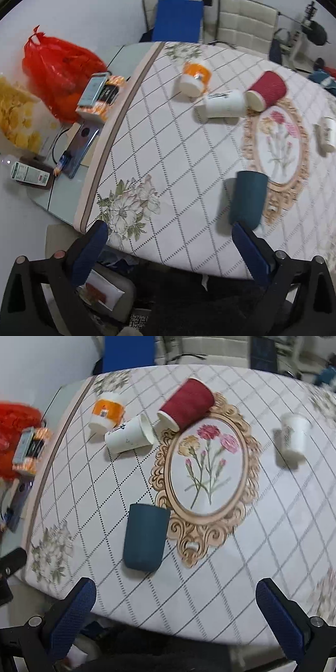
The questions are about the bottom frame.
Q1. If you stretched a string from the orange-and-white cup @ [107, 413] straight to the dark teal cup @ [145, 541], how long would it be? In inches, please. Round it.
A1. My estimate is 12 in.

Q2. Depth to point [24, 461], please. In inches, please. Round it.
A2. The camera is 17 in from point [24, 461].

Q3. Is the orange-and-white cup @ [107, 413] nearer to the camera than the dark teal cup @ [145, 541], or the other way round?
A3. The dark teal cup is closer.

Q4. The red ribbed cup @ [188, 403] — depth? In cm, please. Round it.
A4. That's 36 cm.

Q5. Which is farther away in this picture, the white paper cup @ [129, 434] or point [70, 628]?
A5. I think the white paper cup @ [129, 434].

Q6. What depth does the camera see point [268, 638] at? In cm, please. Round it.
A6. The camera is 26 cm from point [268, 638].

